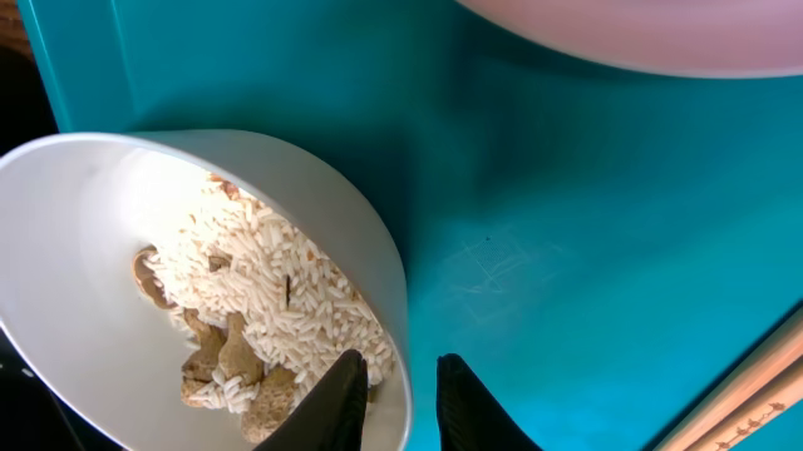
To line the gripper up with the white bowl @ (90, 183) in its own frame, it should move 8.6 centimetres left and 3.3 centimetres up.
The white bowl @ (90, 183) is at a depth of 11.3 centimetres.
